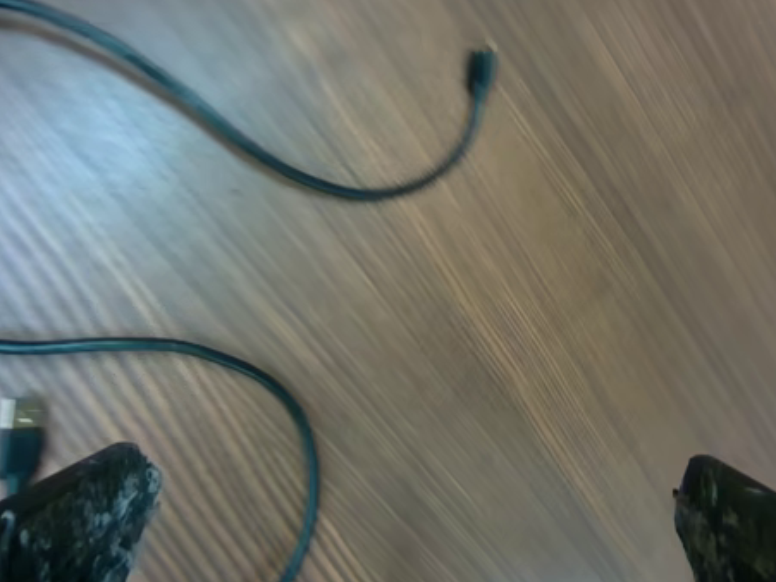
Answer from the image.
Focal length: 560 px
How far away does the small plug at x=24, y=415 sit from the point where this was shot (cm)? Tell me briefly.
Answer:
Depth: 23.3 centimetres.
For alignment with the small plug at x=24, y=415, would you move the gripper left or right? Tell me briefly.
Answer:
Left for the small plug at x=24, y=415.
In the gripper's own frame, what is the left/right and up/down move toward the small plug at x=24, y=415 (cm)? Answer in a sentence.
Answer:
Shift 16.6 centimetres to the left and 8.1 centimetres down.
